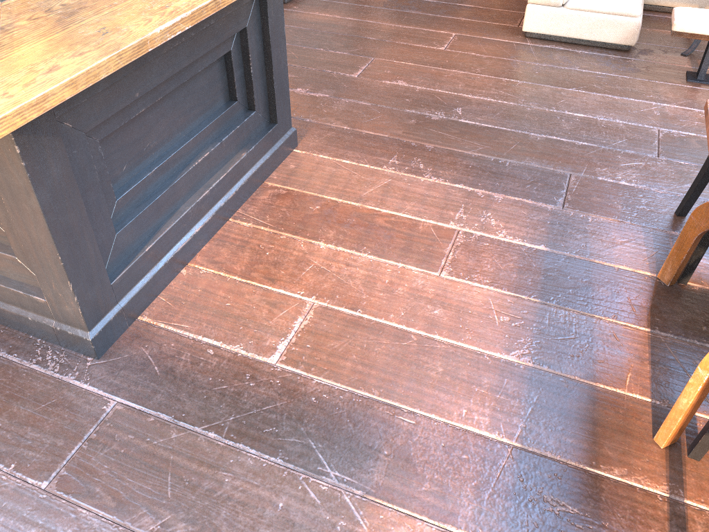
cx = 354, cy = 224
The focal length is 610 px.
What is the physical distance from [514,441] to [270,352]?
85cm

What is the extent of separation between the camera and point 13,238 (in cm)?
197

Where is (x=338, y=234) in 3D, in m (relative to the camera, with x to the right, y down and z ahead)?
(-0.07, 0.04, 2.65)

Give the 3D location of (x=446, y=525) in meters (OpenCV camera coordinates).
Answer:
(0.25, 0.82, 1.66)

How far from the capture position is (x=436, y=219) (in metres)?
2.73

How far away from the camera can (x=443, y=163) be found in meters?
3.11

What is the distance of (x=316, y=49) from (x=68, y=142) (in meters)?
2.69

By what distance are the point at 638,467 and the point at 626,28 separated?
326cm

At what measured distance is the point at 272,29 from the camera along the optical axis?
108 inches

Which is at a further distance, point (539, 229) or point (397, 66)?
point (397, 66)

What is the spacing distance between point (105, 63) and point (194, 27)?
61 centimetres

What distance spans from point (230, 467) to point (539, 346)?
1.11 metres

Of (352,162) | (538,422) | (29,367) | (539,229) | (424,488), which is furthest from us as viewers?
(352,162)

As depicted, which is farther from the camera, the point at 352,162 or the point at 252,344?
the point at 352,162

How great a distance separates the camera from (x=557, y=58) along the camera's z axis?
13.6 feet

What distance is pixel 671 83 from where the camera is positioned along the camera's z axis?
384cm

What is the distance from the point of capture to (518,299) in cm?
234

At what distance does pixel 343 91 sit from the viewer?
3.76 metres

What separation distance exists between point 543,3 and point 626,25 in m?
0.57

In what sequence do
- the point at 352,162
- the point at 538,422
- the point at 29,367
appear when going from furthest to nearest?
the point at 352,162 → the point at 29,367 → the point at 538,422

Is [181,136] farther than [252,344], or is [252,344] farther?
[181,136]

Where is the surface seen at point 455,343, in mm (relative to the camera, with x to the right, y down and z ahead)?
(357, 420, 2173)

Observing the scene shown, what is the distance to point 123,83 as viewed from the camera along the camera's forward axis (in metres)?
1.99
